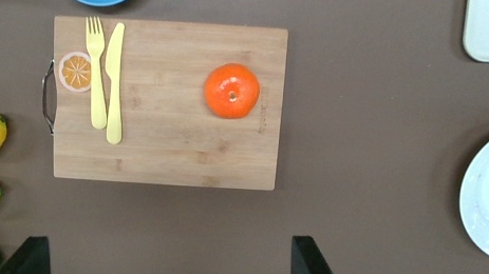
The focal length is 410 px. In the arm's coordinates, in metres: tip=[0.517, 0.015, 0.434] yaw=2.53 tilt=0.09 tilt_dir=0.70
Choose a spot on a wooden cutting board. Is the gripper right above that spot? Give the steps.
Wooden cutting board: at (176, 143)
Where the gripper would land: (197, 82)
Offset right in the image ~ -0.031 m
Offset up in the image ~ -0.090 m
Image right, in the arm's axes = (cos(yaw), sin(yaw)) = (cos(2.53), sin(2.53)) = (-0.819, 0.574)
Image up, in the arm's axes = (-sin(yaw), cos(yaw)) = (-0.574, -0.819)
Move = offset right * image right + offset up * image up = -0.031 * (-0.819, 0.574) + (-0.090) * (-0.574, -0.819) = (0.077, 0.056) m
Goal = tip + move = (0.517, 0.015) + (0.077, 0.056) = (0.594, 0.071) m
Distance to move = sqrt(0.077**2 + 0.056**2) = 0.095 m
Lined up (within 0.02 m)? 0.095 >= 0.02, so no
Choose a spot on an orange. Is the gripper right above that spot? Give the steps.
Orange: at (230, 86)
Where the gripper would land: (197, 82)
Offset right in the image ~ 0.045 m
Offset up in the image ~ 0.002 m
Image right, in the arm's axes = (cos(yaw), sin(yaw)) = (cos(2.53), sin(2.53)) = (-0.819, 0.574)
Image up, in the arm's axes = (-sin(yaw), cos(yaw)) = (-0.574, -0.819)
Move = offset right * image right + offset up * image up = 0.045 * (-0.819, 0.574) + 0.002 * (-0.574, -0.819) = (-0.038, 0.024) m
Goal = tip + move = (0.517, 0.015) + (-0.038, 0.024) = (0.479, 0.039) m
Distance to move = sqrt((-0.038)**2 + 0.024**2) = 0.045 m
Lined up (within 0.02 m)? 0.045 >= 0.02, so no
